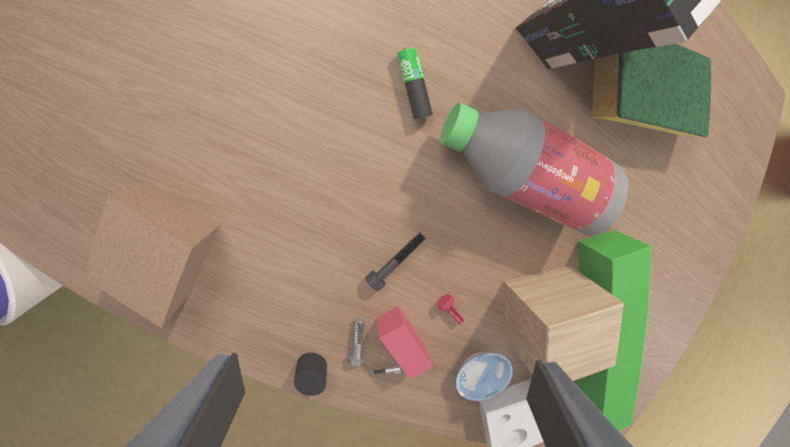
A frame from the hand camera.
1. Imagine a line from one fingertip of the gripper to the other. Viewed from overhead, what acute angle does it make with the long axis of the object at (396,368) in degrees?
6°
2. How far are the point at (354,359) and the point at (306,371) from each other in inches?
1.6 inches
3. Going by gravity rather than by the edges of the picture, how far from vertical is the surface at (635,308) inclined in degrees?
90°
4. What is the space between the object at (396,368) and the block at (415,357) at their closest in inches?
0.3 inches
